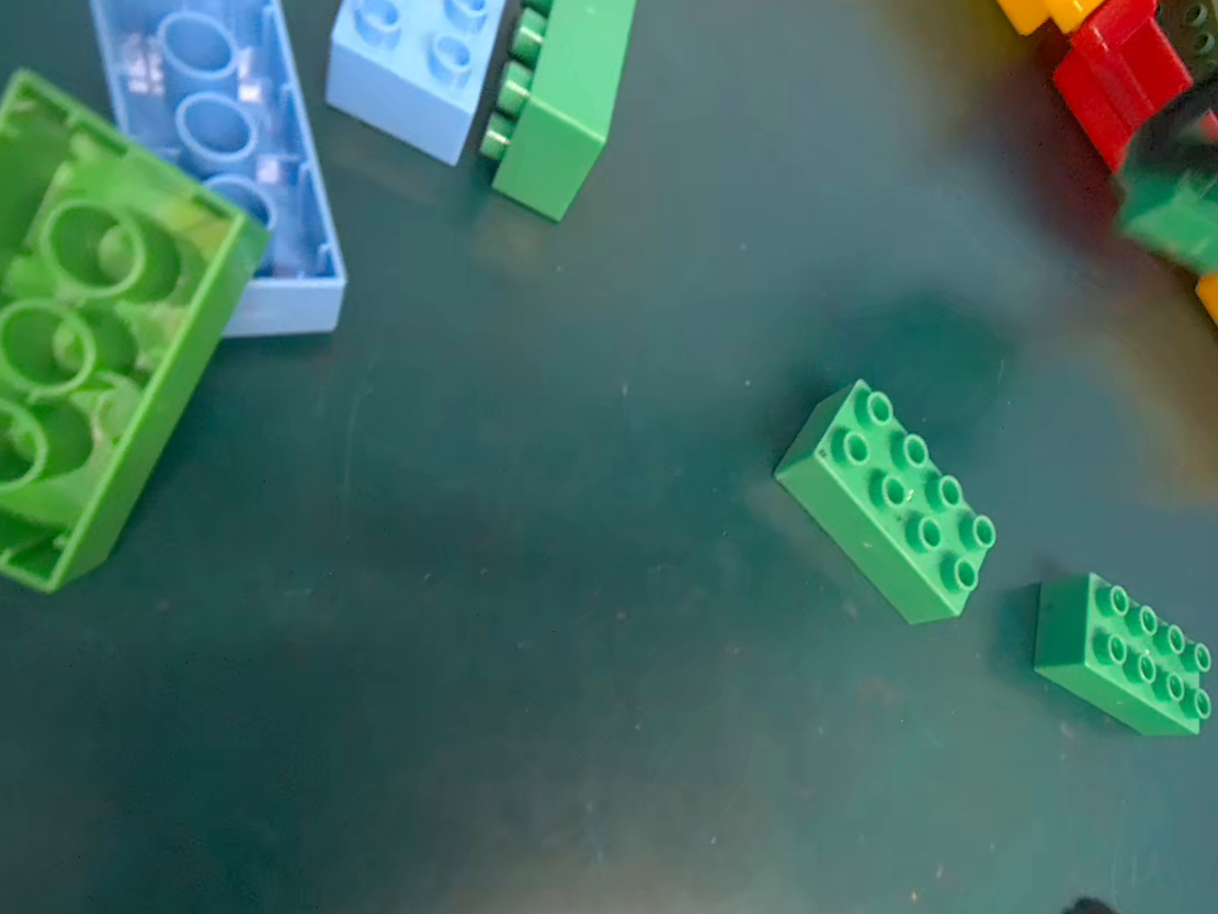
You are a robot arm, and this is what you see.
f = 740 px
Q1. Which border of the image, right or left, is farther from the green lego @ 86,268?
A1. right

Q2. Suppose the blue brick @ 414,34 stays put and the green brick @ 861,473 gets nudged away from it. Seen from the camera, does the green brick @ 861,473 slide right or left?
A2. right

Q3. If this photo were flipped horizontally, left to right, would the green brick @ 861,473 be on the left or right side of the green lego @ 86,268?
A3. left

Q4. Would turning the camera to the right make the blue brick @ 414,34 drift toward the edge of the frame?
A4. yes

